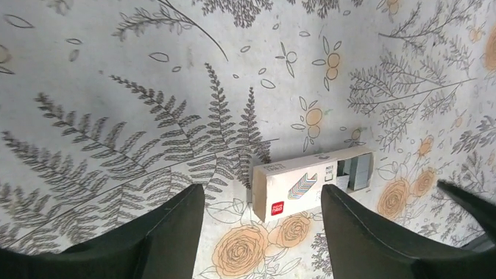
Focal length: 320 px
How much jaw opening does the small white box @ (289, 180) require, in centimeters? 3.3 centimeters
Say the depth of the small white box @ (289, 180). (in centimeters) 18.5 centimeters
